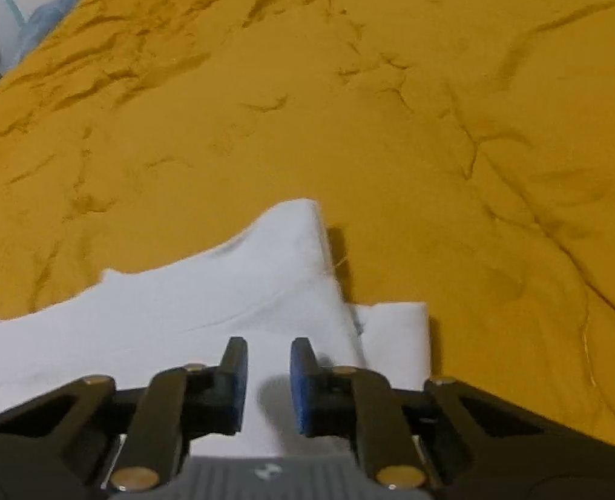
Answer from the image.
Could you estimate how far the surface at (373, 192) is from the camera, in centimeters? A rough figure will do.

Around 27 centimeters.

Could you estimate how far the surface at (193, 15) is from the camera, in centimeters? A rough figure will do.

Around 86 centimeters.

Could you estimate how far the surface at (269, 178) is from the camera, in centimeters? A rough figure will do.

Around 32 centimeters.

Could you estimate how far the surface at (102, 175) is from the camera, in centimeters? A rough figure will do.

Around 46 centimeters.

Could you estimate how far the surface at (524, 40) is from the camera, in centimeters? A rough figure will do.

Around 32 centimeters.

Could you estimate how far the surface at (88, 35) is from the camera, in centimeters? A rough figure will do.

Around 101 centimeters.

